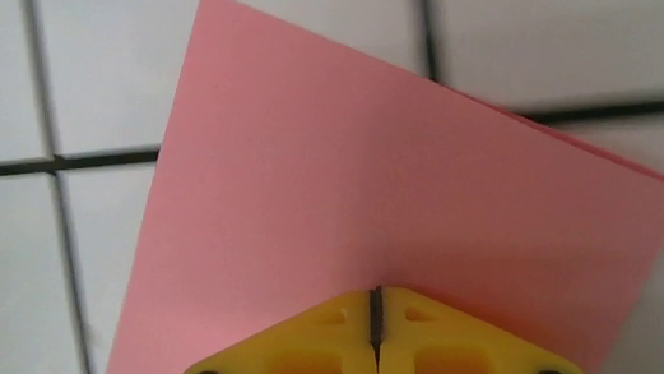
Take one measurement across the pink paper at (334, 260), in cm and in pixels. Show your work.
Actual size ≈ 9.8 cm
Edge pixels: (145, 211), (616, 335)
Size in pixels = sqrt((616 - 145)^2 + (335 - 211)^2) = 487 px
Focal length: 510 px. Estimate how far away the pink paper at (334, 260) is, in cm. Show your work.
Distance = focal length * actual size / size in pixels = 510 * 9.8 / 487 = 10.3 cm
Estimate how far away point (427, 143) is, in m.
0.088
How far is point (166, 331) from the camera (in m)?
0.117
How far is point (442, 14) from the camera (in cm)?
8.5
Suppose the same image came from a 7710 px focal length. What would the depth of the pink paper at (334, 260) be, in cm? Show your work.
Distance = focal length * actual size / size in pixels = 7710 * 9.8 / 487 = 155.1 cm
